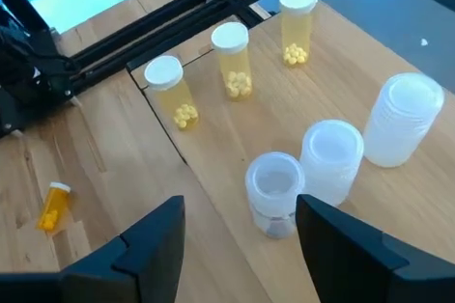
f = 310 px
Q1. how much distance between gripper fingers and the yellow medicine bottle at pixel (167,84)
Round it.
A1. The gap between the jaw tips and the yellow medicine bottle at pixel (167,84) is about 14 cm.

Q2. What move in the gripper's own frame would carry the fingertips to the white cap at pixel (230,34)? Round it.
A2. From the current fingertip position, the white cap at pixel (230,34) is reached by moving 0 cm left, 6 cm up and 14 cm forward.

